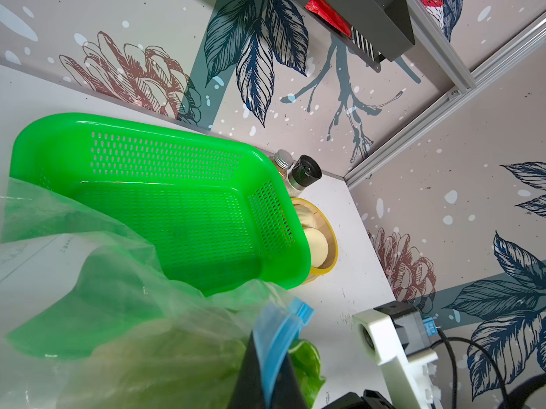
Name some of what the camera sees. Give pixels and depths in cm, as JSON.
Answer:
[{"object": "strip", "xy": [276, 329], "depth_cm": 8.6}]

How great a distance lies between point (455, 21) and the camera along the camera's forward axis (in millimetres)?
536

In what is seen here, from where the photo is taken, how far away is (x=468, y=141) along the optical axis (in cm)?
65.5

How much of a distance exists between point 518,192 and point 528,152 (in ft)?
0.292

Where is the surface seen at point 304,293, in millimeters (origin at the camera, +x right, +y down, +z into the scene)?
(64, 175, 488)

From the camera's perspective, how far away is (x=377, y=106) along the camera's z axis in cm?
71.0

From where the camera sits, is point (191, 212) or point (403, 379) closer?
point (403, 379)

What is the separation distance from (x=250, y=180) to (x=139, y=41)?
32.6 cm

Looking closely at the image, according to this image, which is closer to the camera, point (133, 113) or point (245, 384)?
point (245, 384)

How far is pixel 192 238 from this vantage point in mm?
394

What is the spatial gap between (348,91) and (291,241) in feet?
1.488

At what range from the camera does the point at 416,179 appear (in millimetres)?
748

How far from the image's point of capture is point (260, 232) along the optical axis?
471 mm

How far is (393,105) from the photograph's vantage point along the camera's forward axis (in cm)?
72.1

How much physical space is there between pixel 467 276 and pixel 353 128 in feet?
1.612

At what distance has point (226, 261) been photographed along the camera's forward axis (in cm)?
41.3

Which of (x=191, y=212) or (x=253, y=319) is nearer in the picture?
(x=253, y=319)

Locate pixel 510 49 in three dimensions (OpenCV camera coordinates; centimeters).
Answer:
(58.7, -36.0, 59.1)
